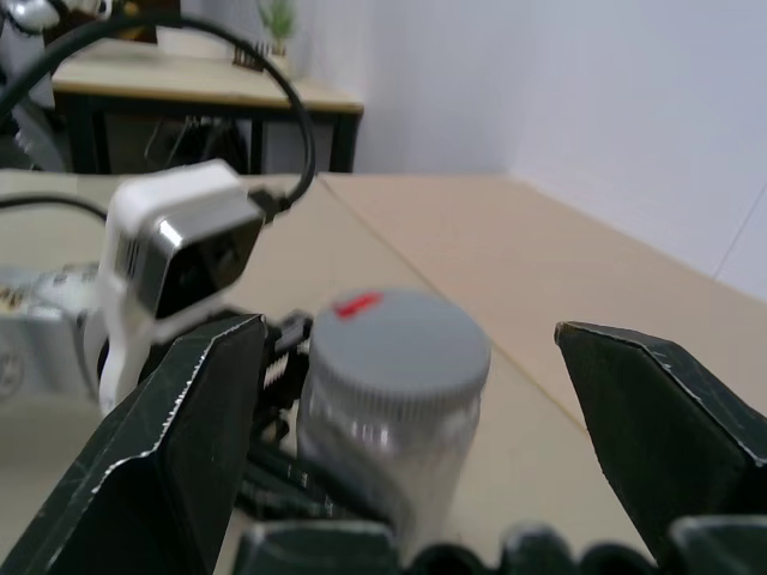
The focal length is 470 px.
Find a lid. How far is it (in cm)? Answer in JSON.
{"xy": [398, 353], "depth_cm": 12.8}
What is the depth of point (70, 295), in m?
0.21
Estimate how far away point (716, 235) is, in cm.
60.7
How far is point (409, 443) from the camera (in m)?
0.12
